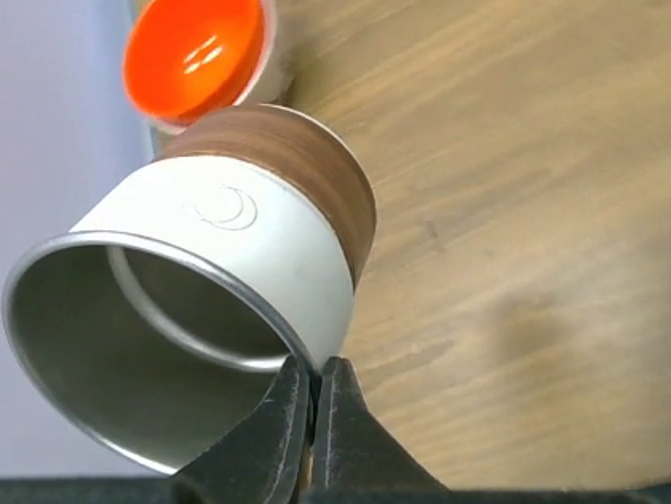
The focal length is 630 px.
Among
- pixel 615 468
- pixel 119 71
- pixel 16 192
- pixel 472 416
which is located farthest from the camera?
pixel 119 71

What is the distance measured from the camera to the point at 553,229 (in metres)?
0.356

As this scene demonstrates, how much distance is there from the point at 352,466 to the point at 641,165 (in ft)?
1.039

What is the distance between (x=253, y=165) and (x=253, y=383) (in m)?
0.063

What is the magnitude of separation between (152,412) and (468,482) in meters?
0.242

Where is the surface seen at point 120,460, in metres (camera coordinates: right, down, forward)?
(-0.148, 0.143, 0.424)

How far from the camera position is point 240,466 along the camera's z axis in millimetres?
82

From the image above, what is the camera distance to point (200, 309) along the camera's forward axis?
0.169 metres

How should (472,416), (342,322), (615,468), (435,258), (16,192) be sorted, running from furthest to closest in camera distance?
(16,192), (435,258), (472,416), (615,468), (342,322)

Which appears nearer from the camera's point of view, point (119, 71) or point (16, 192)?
point (16, 192)

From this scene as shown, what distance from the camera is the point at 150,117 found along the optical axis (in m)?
0.424

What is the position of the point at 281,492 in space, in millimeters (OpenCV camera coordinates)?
(-6, 28, 72)

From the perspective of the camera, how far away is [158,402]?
160 mm

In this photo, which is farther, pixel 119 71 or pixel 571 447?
pixel 119 71

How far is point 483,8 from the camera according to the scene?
40.9cm

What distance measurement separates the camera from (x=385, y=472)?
0.080 meters

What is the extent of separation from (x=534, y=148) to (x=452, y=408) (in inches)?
6.34

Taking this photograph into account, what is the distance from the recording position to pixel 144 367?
16.2 cm

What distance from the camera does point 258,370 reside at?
174 mm

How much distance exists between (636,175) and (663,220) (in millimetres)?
29

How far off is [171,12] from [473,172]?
9.51 inches

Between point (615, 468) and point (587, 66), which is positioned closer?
point (615, 468)

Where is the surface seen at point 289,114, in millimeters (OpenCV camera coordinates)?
(-12, -35, 165)
